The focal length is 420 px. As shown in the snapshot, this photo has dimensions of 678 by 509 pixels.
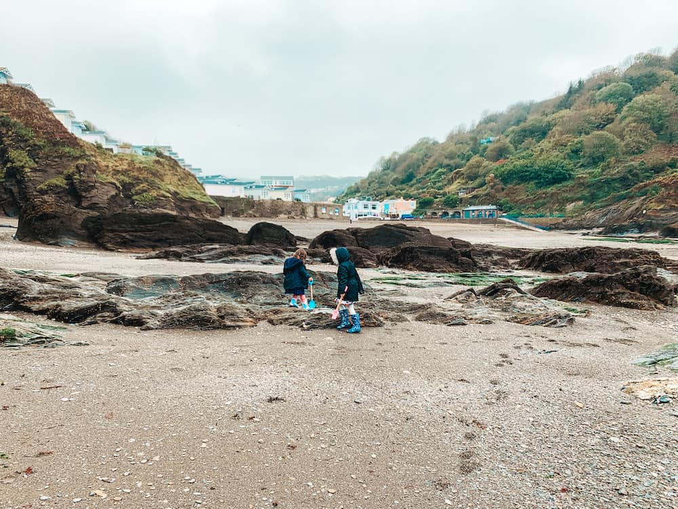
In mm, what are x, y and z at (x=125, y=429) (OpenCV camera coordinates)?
(-1628, 1333, 3209)

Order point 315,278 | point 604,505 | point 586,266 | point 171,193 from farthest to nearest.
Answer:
point 171,193
point 586,266
point 315,278
point 604,505

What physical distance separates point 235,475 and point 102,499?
757 millimetres

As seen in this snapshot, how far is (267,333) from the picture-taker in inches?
263

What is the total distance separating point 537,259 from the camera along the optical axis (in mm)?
17578

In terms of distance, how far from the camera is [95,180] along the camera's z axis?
31781 millimetres

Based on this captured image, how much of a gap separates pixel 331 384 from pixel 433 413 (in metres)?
1.14

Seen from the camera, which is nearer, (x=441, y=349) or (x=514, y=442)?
(x=514, y=442)

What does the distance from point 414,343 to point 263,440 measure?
3.58 metres

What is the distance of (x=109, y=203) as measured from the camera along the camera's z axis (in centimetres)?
3183

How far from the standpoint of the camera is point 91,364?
4.65 meters

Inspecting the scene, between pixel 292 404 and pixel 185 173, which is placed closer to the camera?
pixel 292 404

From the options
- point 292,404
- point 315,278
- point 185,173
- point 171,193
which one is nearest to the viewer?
point 292,404

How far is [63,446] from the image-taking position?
2916 millimetres

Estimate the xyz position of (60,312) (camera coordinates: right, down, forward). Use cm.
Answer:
(-447, 93, 673)

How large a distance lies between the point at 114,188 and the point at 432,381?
34.8 metres

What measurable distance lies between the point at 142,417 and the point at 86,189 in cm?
3270

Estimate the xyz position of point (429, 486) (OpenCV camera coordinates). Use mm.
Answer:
(583, 1495, 2707)

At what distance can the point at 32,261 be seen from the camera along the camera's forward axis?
514 inches

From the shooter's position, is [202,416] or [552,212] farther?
[552,212]

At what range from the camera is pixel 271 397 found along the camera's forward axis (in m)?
4.01

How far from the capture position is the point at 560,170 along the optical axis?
252 ft

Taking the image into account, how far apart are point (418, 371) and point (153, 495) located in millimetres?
3244
